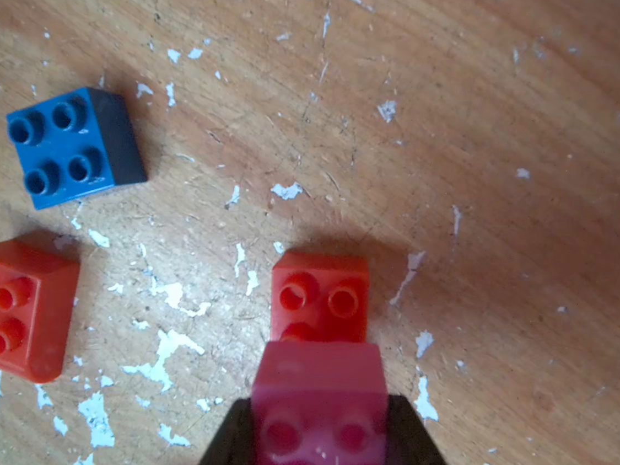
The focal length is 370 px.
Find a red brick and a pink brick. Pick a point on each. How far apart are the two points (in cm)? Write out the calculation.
Red brick: pixel (321, 293), depth: about 11.7 cm
Pink brick: pixel (321, 448), depth: about 7.8 cm
Difference across the image: about 2.2 cm
Depth difference = 11.7 - 7.8 = 3.9 cm
Straight-line distance = sqrt(difference across the image^2 + depth difference^2) = sqrt(2.2^2 + 3.9^2) = 4.5 cm
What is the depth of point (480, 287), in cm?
13.3
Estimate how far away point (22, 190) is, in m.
0.149
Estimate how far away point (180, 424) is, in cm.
15.3
